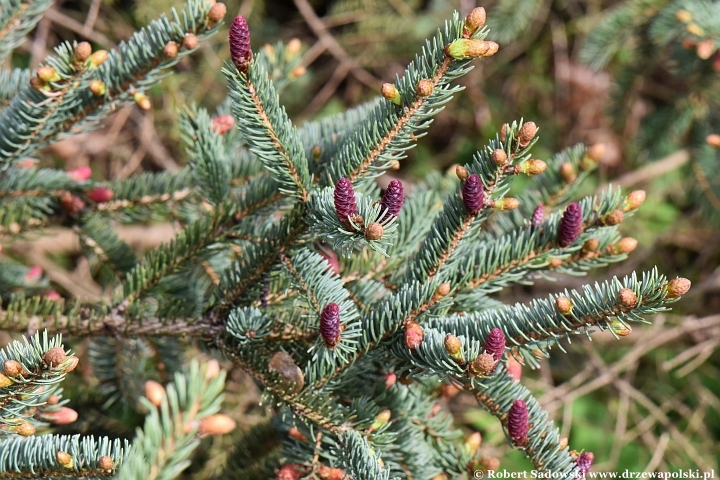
Which of these two is the bigger thing: the spruce branch near column 549, row 319, the purple cone near column 240, row 43?
Answer:
The spruce branch.
Quick one: depth of the spruce branch near column 549, row 319?
Answer:
34.6 centimeters.
What distance separates the purple cone near column 240, row 43 from the camera?
Answer:
34.5 centimeters.
